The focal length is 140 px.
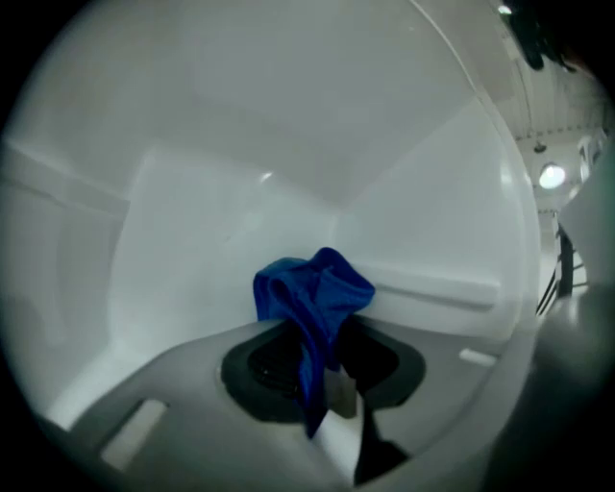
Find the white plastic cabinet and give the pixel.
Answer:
(241, 192)

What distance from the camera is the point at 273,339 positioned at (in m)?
0.073

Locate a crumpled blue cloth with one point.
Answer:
(313, 289)
